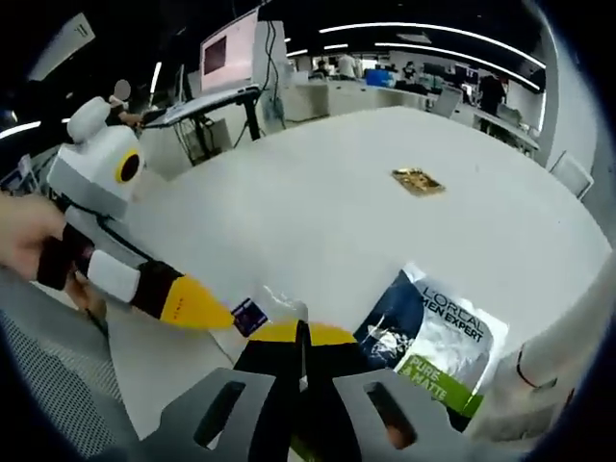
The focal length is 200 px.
The estimated depth of the small gold packet seen at (417, 180) from the camera is twenty-six centimetres.
The actual distance between the small gold packet seen at (417, 180) and the tabletop seen at (318, 212) is close to sixteen centimetres.
The distance between the camera and the tabletop seen at (318, 212) comes out to twenty-two centimetres.
The depth of the spot at (321, 231) is twenty centimetres.
The spot at (282, 81) and the spot at (379, 331) are three hundred eighty centimetres apart.
The direct distance between the spot at (355, 261) and the spot at (284, 126) works out to three hundred forty-four centimetres.
